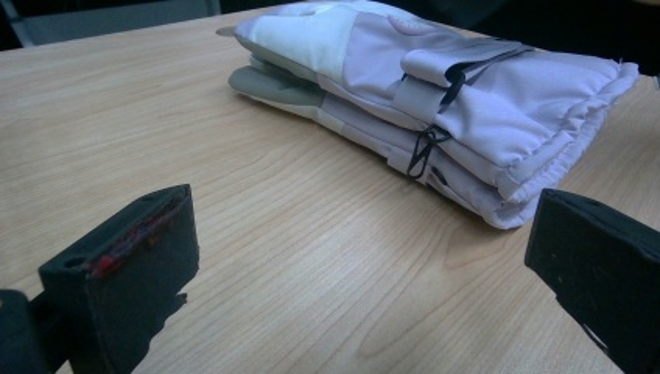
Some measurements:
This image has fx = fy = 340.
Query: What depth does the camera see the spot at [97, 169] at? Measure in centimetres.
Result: 20.4 centimetres
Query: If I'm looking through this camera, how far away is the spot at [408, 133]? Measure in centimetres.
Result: 19.0 centimetres
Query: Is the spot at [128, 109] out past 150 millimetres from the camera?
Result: Yes
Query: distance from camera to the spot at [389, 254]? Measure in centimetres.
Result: 16.1 centimetres
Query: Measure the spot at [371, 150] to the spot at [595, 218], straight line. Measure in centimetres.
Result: 16.5 centimetres
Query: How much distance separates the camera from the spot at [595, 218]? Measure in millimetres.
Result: 72 millimetres
